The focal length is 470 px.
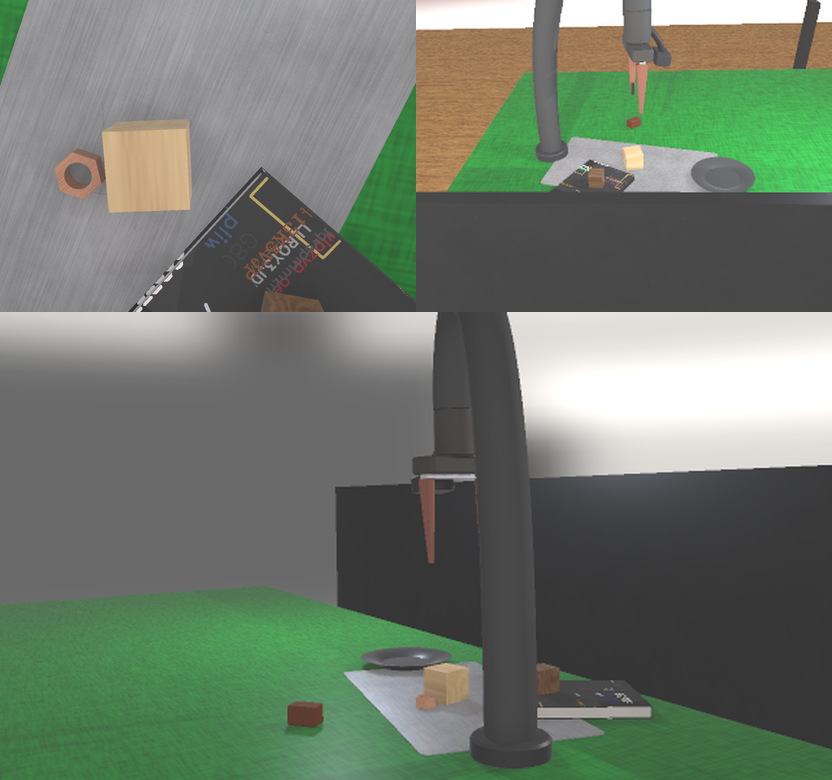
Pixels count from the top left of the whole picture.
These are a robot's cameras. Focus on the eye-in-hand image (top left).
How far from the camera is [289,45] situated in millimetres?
279

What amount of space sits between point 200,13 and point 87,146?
0.106m

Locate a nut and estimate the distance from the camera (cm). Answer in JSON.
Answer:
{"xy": [70, 182], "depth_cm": 28.7}

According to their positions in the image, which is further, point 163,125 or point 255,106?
point 255,106

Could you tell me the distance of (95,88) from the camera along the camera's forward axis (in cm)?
28.4

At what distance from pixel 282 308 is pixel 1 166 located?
193 millimetres

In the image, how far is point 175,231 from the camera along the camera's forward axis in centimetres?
30.2

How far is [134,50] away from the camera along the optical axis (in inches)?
10.99

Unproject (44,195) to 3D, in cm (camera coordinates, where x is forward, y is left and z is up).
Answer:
(29.7, 10.4, -2.5)

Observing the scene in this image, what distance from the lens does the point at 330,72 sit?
0.925 ft

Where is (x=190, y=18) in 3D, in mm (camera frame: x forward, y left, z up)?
(276, 10, 81)

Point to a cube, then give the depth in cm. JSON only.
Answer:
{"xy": [148, 165], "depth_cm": 24.8}

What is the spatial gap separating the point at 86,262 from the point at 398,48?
0.774ft

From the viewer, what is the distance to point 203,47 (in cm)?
27.9

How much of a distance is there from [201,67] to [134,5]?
0.175 feet

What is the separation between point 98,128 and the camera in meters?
0.288

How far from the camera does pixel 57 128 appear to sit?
0.946ft
